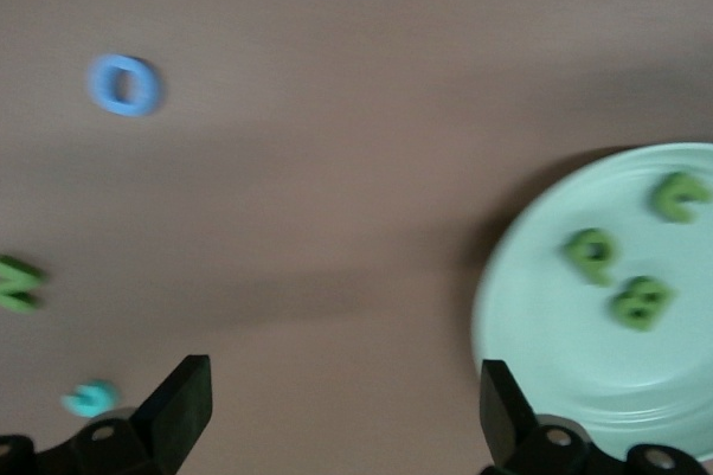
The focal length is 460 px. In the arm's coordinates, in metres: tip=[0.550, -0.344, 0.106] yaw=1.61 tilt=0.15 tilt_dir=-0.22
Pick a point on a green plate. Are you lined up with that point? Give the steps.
Green plate: at (670, 385)
Spot straight below the gripper: (365, 268)
Offset right in the picture ~ 0.186 m
Offset up in the picture ~ -0.076 m
Picture right, in the arm's axes = (cos(yaw), sin(yaw)) = (cos(1.61), sin(1.61)) = (-0.039, 0.999)
Picture up, in the arm's axes = (-sin(yaw), cos(yaw)) = (-0.999, -0.039)
Move = offset right * picture right + offset up * picture up = 0.186 * (-0.039, 0.999) + (-0.076) * (-0.999, -0.039) = (0.069, 0.189) m
Goal = tip + move = (0.550, -0.344) + (0.069, 0.189) = (0.619, -0.155) m
Distance to move = sqrt(0.069**2 + 0.189**2) = 0.201 m
Lined up (within 0.02 m)? 0.201 >= 0.02, so no
